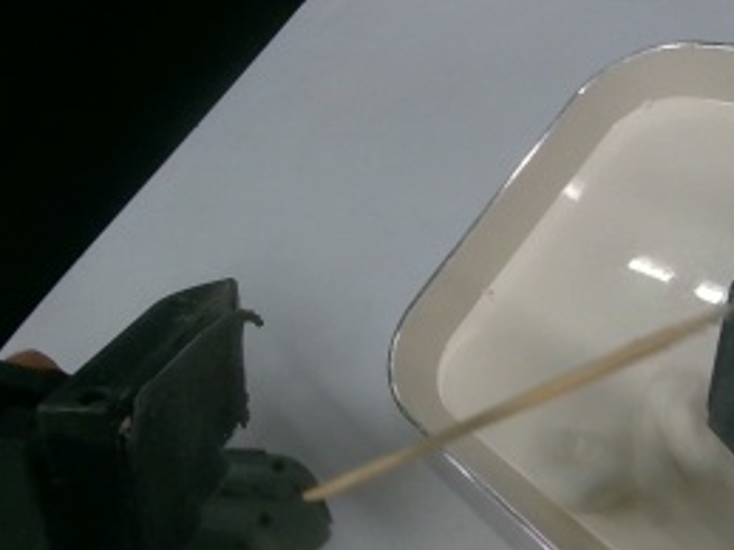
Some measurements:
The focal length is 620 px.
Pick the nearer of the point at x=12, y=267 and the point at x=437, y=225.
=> The point at x=437, y=225.
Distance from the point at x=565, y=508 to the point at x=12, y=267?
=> 75.2 centimeters.
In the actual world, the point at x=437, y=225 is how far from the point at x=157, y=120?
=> 55.9 centimeters.
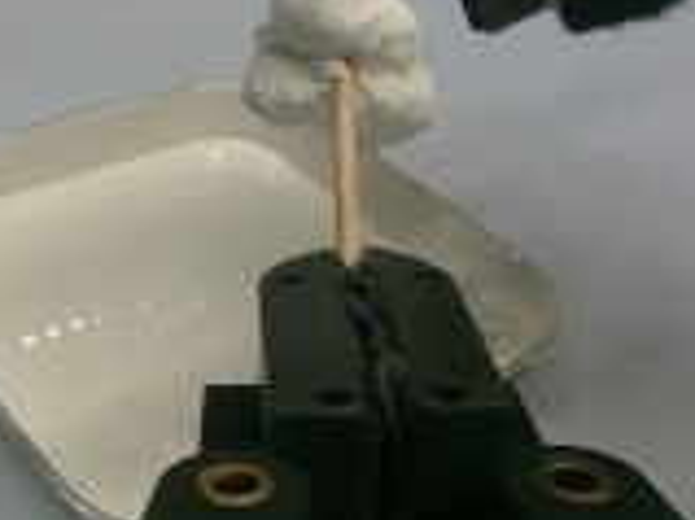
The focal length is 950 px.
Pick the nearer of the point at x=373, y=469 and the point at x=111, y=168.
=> The point at x=373, y=469.
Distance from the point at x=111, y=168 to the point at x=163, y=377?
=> 9.5 centimeters.
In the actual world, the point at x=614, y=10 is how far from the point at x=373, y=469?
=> 8.1 centimeters.
